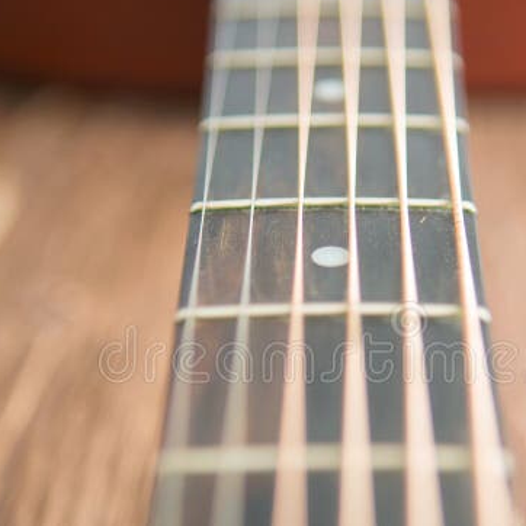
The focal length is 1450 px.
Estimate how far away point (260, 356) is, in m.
0.19
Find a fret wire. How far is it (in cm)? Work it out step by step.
Pixel: (314, 459)
Opposite edges: (157, 459), (512, 459)
Span in pixels = 512 - 157 = 355 px
Physical span ≈ 4.4 cm
Distance = focal length × physical span / span in pixels = 1450 × 4.4 / 355 = 18.0 cm
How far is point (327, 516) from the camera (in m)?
0.17
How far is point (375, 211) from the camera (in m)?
0.22
